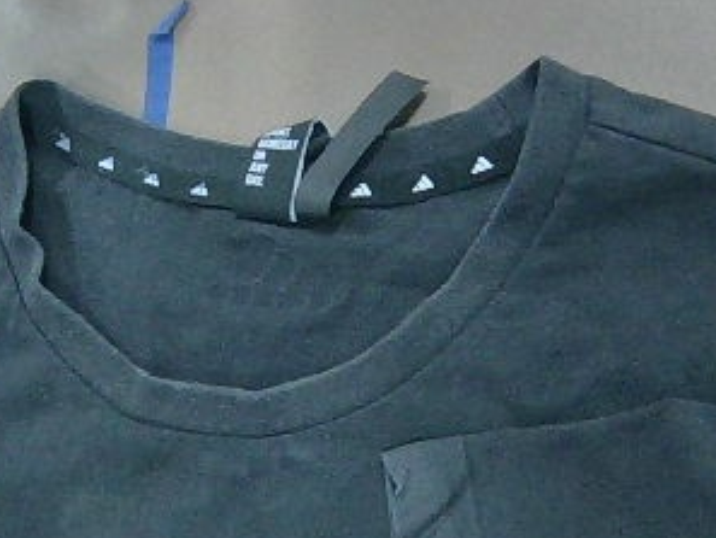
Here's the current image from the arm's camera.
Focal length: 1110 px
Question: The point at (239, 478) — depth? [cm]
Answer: 34.6cm

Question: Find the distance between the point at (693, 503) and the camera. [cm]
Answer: 30.0cm

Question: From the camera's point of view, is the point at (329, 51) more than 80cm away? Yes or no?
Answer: No

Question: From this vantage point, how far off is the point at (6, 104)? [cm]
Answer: 40.3cm

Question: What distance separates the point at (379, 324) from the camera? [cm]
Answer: 34.8cm

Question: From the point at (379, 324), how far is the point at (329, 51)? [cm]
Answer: 9.7cm

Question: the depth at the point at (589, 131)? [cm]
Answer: 33.4cm

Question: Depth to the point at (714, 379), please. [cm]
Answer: 31.2cm

